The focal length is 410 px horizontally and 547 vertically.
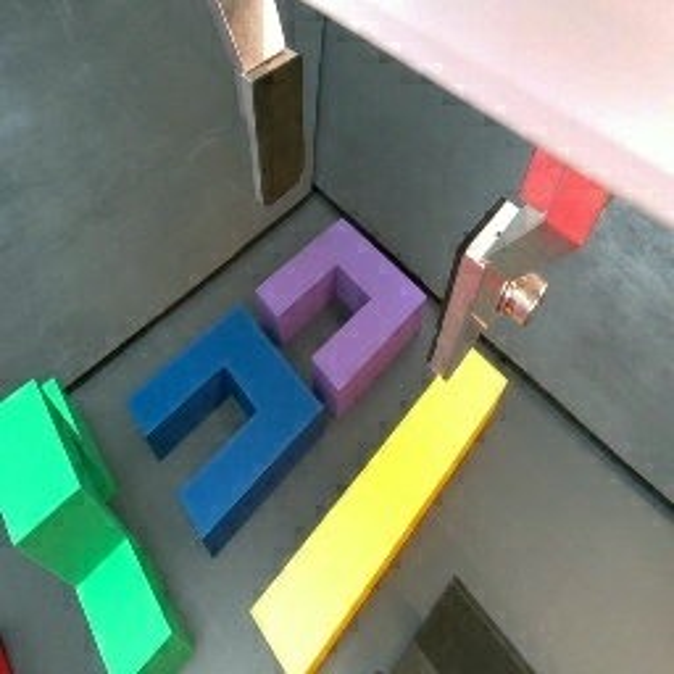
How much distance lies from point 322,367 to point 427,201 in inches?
6.22

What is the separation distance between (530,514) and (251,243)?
295mm

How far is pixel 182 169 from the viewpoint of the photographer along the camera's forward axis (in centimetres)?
35.6

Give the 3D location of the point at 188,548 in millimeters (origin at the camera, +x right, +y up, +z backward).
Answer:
(-93, -104, -272)

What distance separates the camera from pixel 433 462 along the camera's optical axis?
26.1 centimetres

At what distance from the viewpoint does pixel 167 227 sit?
352 millimetres

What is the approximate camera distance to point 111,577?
222 mm

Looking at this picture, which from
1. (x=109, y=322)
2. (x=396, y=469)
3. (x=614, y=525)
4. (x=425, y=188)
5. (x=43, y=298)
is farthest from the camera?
(x=425, y=188)

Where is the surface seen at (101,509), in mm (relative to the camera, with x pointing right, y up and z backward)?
(-115, -64, -206)

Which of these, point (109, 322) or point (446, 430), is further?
point (109, 322)

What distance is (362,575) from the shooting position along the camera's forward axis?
9.05 inches

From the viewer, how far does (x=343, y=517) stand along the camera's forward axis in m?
0.24

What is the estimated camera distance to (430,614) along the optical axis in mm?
237

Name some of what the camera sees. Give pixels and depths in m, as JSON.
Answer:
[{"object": "long yellow bar", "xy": [383, 517], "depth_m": 0.245}]

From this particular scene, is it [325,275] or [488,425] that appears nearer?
[488,425]

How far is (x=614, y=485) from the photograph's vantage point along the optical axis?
0.29 m

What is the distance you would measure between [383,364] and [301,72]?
7.96 inches

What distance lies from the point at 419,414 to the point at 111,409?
23.4cm
